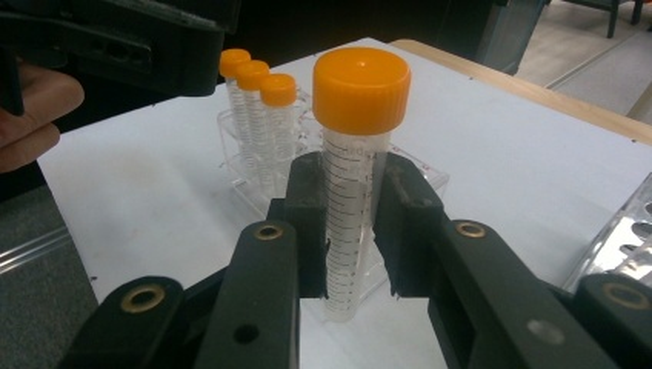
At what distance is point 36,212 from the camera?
1.155m

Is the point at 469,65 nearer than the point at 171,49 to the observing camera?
No

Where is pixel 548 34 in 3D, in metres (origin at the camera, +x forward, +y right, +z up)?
(2.711, 1.820, 1.225)

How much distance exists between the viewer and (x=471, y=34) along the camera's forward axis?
139.7 cm

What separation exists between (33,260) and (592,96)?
2.743 m

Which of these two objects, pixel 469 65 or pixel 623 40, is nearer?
pixel 469 65

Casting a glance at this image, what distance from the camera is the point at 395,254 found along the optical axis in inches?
3.18

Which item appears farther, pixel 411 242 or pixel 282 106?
pixel 282 106

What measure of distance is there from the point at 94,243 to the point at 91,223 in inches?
0.92

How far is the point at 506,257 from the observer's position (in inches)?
2.53

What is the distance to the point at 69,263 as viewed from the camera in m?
1.011

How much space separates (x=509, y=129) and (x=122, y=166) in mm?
411

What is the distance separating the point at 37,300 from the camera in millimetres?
922

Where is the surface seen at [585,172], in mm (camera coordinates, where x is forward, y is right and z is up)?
(325, 254, 11)

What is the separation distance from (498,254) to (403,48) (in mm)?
599

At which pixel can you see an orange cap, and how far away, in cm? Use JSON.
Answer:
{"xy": [362, 97], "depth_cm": 5.9}

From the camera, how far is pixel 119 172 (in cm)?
31.1

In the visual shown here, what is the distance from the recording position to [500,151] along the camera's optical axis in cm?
34.9
